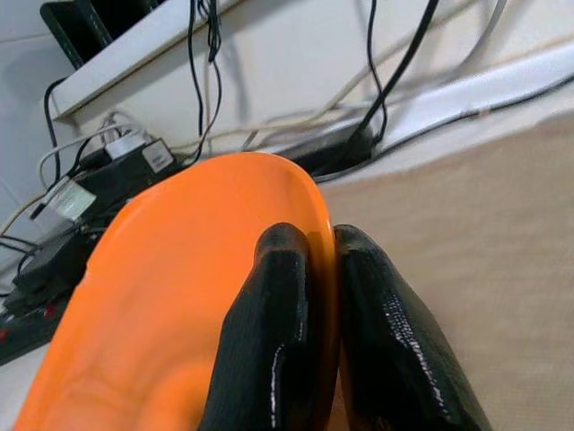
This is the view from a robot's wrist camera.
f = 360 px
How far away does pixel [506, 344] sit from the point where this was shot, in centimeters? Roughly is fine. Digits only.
15

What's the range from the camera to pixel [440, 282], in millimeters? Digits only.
191

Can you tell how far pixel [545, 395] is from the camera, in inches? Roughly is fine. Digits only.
5

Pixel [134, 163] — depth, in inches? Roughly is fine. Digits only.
19

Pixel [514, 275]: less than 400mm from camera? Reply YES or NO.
YES

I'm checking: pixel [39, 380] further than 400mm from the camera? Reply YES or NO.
NO

